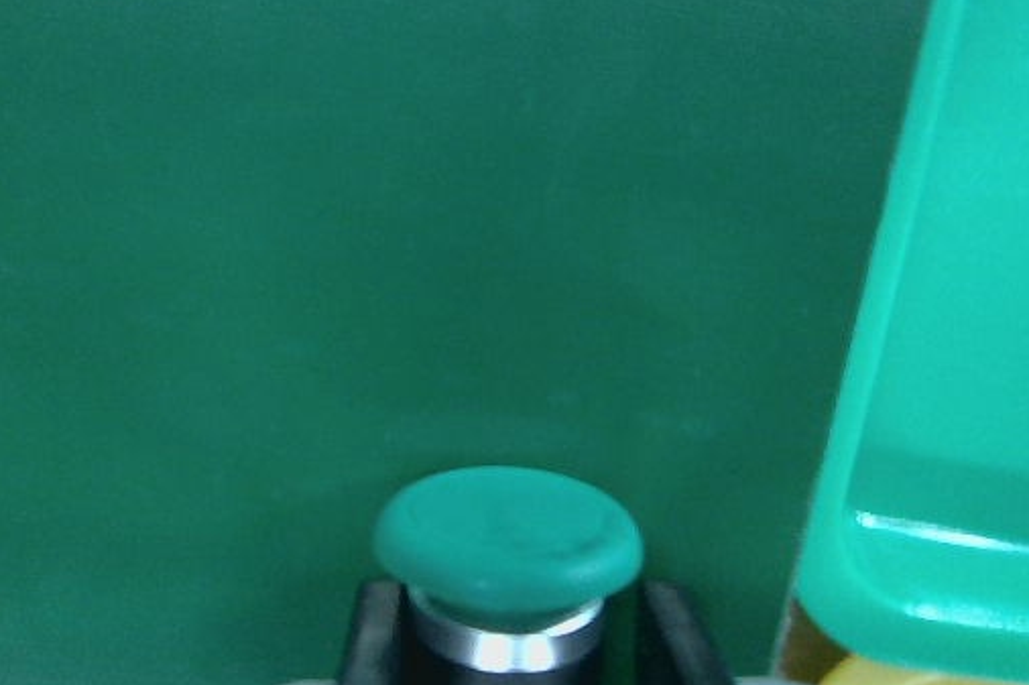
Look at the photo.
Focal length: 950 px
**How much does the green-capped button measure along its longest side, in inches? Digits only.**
1.6

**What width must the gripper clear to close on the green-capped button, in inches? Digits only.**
1.0

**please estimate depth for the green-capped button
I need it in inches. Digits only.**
5.4

